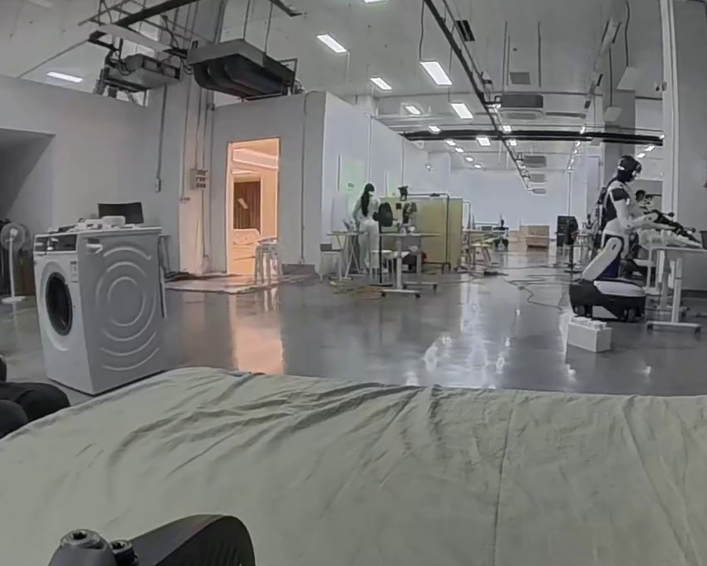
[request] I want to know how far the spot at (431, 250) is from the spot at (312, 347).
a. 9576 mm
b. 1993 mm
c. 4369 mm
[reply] c
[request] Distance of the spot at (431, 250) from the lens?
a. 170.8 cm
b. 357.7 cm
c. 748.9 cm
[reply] c
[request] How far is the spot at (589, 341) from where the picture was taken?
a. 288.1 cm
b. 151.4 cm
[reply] a
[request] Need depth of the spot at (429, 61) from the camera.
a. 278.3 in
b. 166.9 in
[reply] a
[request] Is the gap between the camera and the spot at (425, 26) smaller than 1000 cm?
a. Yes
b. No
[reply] a
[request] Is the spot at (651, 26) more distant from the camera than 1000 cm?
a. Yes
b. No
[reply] b
